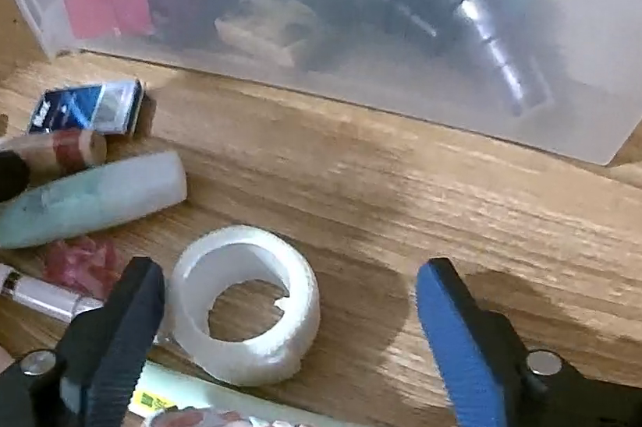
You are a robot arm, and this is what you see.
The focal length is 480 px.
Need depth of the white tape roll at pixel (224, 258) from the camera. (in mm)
121 millimeters.
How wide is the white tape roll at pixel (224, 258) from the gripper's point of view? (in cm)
3.6 centimeters.
